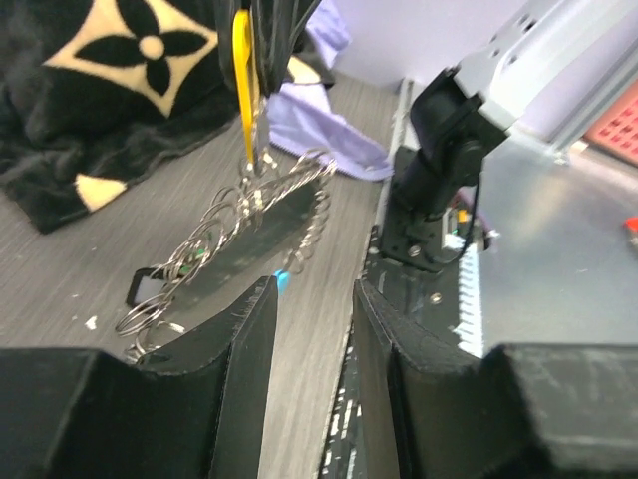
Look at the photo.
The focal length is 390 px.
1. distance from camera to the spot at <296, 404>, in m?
0.293 meters
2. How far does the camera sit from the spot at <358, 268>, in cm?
39.1 centimeters
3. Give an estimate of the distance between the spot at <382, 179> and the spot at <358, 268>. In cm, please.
14.8 centimeters
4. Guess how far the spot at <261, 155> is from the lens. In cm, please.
13.4 centimeters
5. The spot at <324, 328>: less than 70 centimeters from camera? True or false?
true
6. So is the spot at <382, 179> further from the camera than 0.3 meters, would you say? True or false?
true
